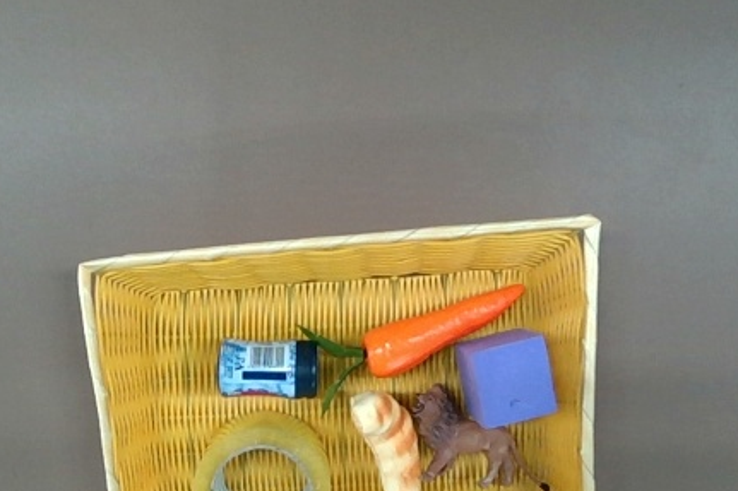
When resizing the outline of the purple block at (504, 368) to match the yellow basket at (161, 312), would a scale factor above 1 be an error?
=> No.
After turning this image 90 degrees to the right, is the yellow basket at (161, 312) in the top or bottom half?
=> Top.
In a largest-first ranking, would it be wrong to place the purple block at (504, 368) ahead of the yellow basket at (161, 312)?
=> Yes.
